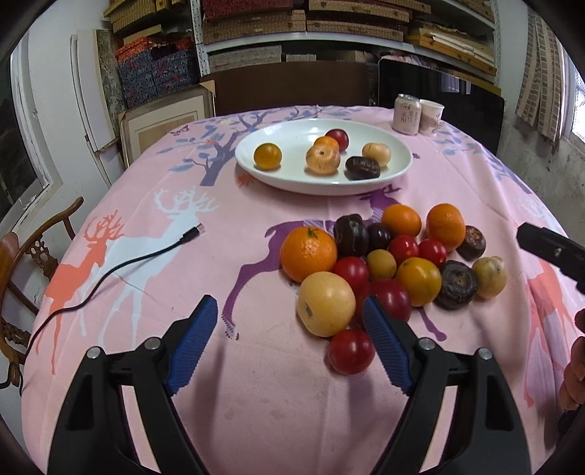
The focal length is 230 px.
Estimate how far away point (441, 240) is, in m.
0.17
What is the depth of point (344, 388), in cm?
11.9
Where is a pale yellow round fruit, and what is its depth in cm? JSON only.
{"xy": [325, 304], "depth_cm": 13.1}
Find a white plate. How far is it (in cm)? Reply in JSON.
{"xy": [295, 137], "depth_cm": 37.4}
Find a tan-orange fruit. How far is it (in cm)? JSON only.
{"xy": [307, 251], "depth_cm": 16.2}
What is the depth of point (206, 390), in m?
0.12
